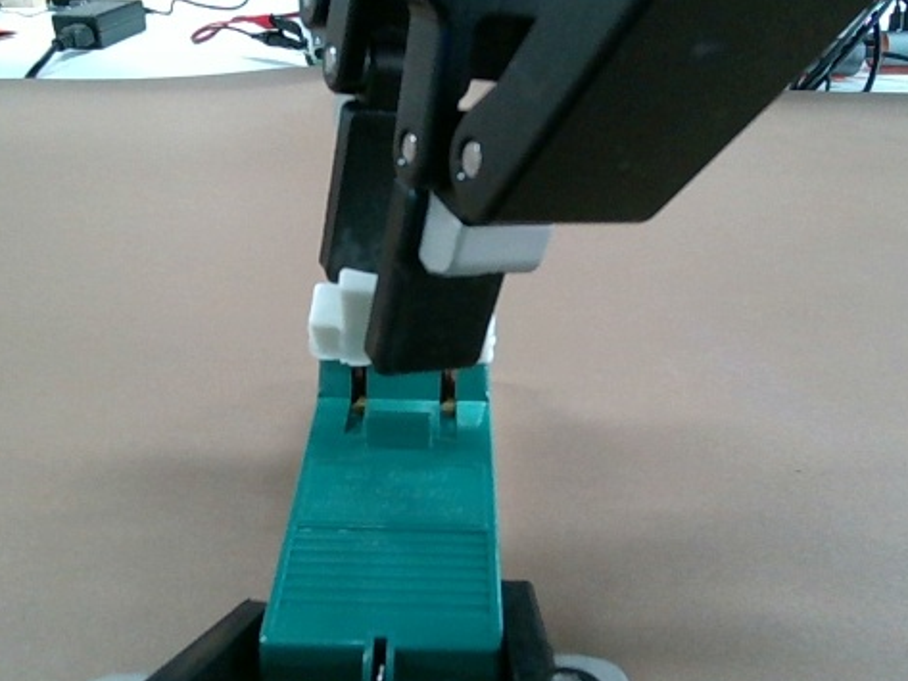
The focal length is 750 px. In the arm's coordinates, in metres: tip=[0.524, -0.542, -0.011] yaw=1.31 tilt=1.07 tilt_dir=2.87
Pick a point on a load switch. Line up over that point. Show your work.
Load switch: pixel (384, 547)
Spot straight below the gripper: (383, 625)
Error right in the image ≈ 0.002 m
Error up in the image ≈ -0.007 m (measured parallel to the ground, though from here the point appears above the landing spot)
Image right, in the arm's axes = (cos(yaw), sin(yaw)) = (cos(1.31), sin(1.31)) = (0.258, 0.966)
Image up, in the arm's axes = (-sin(yaw), cos(yaw)) = (-0.966, 0.258)
Move = error right × image right + error up × image up = 0.002 × (0.258, 0.966) + (-0.007) × (-0.966, 0.258) = (0.007, 0.000) m
Target = tip + move = (0.524, -0.542) + (0.007, 0.000) = (0.531, -0.542) m
Distance to move = √(0.007² + 0.000²) = 0.007 m
Lined up already (within 0.02 m)? 0.007 < 0.02, so yes
